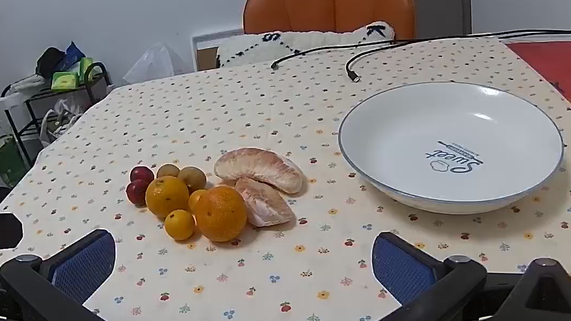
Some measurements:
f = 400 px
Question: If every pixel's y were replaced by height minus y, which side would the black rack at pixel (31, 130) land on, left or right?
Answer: Left

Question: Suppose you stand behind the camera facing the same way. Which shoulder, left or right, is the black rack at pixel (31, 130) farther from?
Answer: Right

